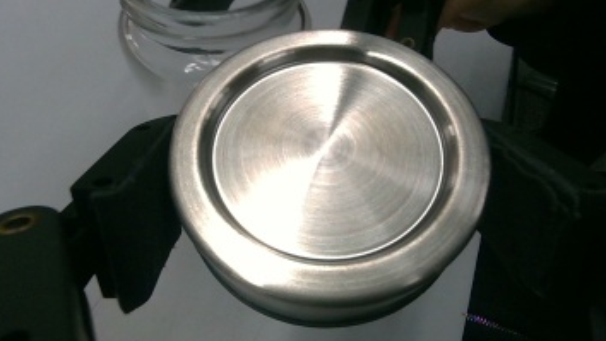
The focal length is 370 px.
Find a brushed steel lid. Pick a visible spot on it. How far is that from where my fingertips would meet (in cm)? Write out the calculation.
Where the fingertips would meet: pixel (317, 158), depth ≈ 10.8 cm
Brushed steel lid: pixel (329, 149), depth ≈ 8.9 cm
Ahead = object depth − fingertip depth = 8.9 − 10.8 = -1.9 cm
Right of the fingertips ≈ 0.2 cm
Down from the fingertips ≈ -0.1 cm
Straight-line distance = √(ahead² + right² + down²) = √((-1.9)² + 0.2² + (-0.1)²) = 1.9 cm
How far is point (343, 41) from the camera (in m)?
0.10
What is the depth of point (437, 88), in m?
0.09
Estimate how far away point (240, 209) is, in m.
0.08
